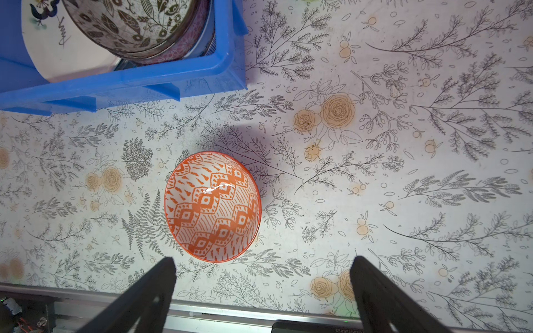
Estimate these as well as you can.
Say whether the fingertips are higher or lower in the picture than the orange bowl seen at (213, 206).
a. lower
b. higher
a.

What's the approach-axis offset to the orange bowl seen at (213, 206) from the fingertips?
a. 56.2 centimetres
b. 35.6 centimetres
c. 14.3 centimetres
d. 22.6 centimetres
c.

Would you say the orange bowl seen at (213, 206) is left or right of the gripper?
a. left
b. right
a.

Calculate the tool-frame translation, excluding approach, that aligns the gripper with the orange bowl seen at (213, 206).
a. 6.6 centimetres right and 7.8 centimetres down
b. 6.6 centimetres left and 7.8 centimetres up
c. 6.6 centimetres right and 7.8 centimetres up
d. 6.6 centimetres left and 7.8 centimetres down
d.

